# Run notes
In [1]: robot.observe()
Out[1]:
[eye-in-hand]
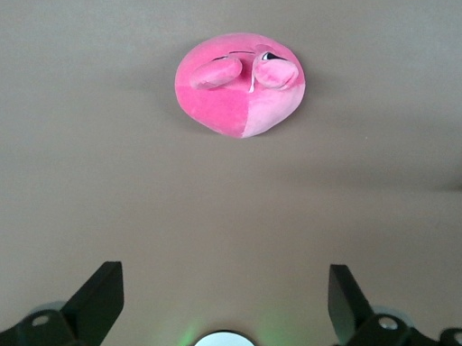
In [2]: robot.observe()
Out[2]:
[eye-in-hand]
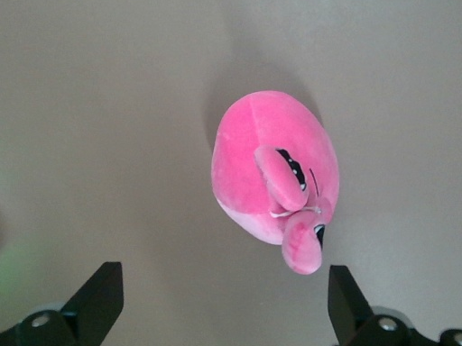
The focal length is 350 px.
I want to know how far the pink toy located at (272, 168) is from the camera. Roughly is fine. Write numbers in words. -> twenty-nine centimetres
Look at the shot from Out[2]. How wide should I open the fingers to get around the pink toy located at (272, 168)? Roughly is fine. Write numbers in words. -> sixteen centimetres
